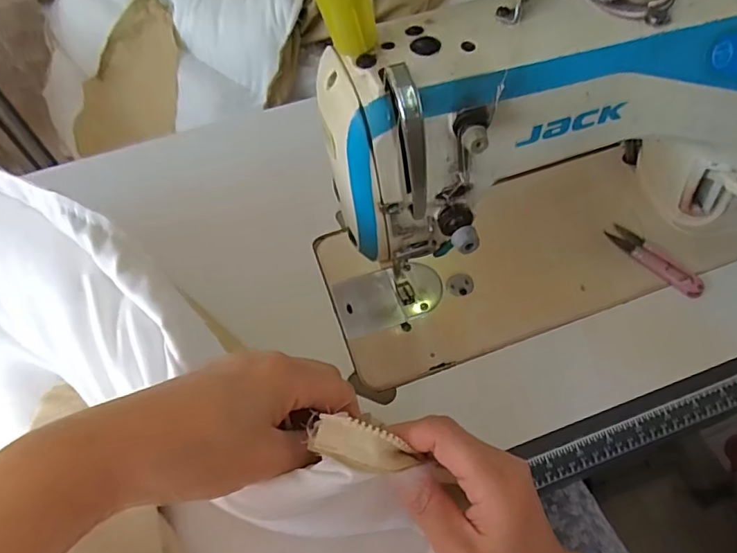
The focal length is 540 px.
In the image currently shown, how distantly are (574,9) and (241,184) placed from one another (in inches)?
22.71

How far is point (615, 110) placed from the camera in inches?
13.23

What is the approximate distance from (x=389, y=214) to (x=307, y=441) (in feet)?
0.548

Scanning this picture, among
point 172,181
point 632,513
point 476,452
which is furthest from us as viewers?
point 632,513

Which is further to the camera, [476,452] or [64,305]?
[64,305]

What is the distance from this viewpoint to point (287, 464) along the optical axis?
244 millimetres

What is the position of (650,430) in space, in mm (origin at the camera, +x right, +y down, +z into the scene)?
(219, 120, 381)

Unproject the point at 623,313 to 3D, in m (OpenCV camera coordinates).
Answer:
(0.226, 0.033, 0.448)

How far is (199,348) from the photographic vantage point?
29.8 centimetres

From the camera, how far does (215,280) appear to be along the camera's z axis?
0.863 m

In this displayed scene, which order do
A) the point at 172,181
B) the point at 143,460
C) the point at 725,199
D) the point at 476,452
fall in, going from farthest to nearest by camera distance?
the point at 172,181
the point at 725,199
the point at 476,452
the point at 143,460

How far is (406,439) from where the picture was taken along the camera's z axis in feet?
0.812

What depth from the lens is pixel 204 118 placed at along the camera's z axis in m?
0.768

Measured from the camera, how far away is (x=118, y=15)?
2.533ft

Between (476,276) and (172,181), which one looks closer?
(476,276)

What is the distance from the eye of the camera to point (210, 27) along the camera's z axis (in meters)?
0.735

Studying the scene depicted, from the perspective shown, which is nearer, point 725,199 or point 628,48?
point 628,48

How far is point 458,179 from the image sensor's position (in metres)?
0.345

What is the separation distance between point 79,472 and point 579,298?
0.385m

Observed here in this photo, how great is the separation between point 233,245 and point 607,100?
2.057 ft

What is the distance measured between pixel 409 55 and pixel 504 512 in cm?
24.9

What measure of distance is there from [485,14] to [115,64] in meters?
0.643

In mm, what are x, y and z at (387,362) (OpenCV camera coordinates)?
(18, 73, 443)
